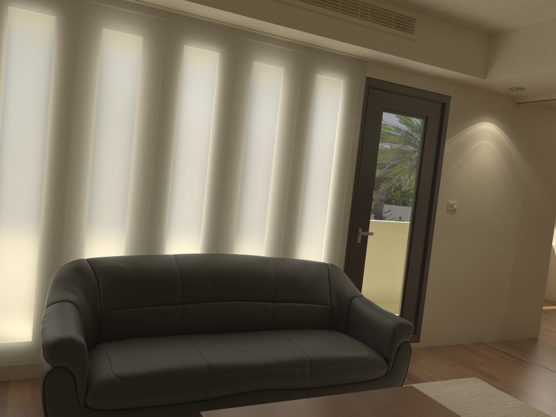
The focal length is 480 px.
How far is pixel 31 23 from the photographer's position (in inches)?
118

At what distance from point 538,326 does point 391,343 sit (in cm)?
325

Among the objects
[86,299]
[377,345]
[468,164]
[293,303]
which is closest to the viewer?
[86,299]

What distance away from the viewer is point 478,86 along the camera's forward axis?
15.2ft

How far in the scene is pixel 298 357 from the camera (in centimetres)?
294

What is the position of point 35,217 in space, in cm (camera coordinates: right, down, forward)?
(-158, 6, 313)

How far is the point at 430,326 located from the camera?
15.8ft

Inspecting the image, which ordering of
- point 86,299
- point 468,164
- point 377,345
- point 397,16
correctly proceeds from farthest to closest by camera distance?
point 468,164 > point 397,16 > point 377,345 > point 86,299

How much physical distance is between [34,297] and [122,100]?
144 centimetres

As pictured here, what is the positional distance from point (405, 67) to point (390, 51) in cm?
40

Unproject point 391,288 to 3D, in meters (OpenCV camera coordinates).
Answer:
(1.08, 0.77, 4.60)

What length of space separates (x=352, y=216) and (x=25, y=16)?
9.37 feet

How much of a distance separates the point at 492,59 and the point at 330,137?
5.49 feet

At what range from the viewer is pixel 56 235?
320 cm

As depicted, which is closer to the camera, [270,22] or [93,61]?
[93,61]

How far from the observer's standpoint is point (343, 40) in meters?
3.68

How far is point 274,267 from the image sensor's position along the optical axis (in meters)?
3.56

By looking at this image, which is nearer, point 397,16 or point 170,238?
point 170,238

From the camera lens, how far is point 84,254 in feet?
10.8

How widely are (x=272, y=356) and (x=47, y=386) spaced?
122 centimetres

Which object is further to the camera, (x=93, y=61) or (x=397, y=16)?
(x=397, y=16)

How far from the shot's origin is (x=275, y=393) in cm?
287

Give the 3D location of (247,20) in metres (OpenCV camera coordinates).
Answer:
(-0.21, -1.33, 3.41)
